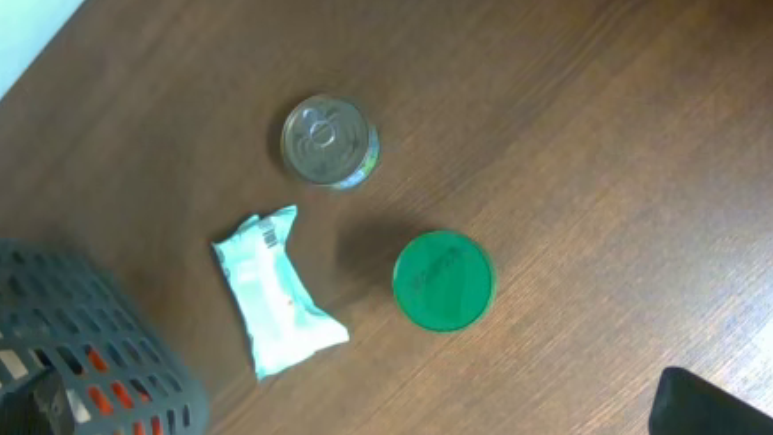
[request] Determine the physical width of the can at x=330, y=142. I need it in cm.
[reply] 8.1 cm
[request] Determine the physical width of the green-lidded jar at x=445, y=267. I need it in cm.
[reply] 6.5 cm
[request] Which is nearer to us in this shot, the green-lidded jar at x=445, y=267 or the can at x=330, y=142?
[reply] the green-lidded jar
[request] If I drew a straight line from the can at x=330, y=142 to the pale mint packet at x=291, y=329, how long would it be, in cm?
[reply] 15.0 cm
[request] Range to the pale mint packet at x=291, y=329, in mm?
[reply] 451 mm
